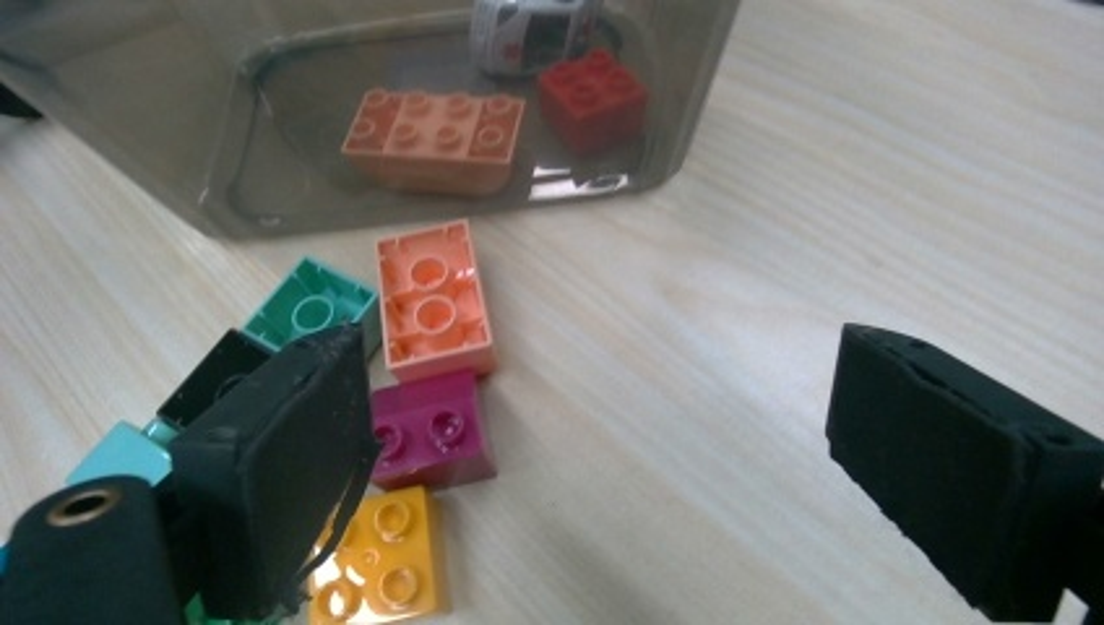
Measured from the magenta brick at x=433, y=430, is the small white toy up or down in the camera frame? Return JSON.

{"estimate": "up"}

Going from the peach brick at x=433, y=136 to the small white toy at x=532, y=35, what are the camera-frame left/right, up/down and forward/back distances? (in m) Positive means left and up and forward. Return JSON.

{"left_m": -0.036, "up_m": 0.043, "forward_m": 0.012}

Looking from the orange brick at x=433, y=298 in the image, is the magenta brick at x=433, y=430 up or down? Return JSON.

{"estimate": "down"}

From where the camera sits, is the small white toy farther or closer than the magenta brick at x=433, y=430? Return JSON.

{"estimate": "farther"}

